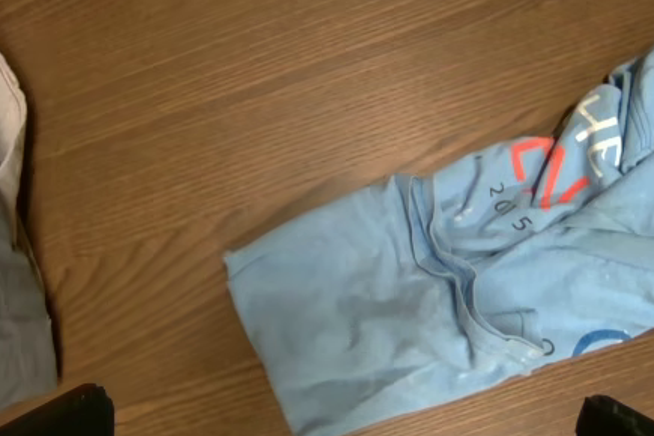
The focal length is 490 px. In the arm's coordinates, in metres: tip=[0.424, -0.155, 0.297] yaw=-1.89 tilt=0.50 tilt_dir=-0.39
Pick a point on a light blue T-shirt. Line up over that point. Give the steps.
Light blue T-shirt: pixel (614, 230)
Where the gripper would land: (333, 299)
Gap right in the image ≈ 0.207 m
Gap up in the image ≈ 0.054 m
Image right, in the arm's axes = (cos(yaw), sin(yaw)) = (cos(-1.89), sin(-1.89)) = (-0.314, -0.949)
Image up, in the arm's axes = (-sin(yaw), cos(yaw)) = (0.949, -0.314)
Move = gap right × image right + gap up × image up = 0.207 × (-0.314, -0.949) + 0.054 × (0.949, -0.314) = (-0.014, -0.213) m
Goal = tip + move = (0.424, -0.155) + (-0.014, -0.213) = (0.410, -0.368) m
Length of the move = √((-0.014)² + (-0.213)²) = 0.213 m
Already lined up (within 0.02 m)? 0.213 ≥ 0.02, so no
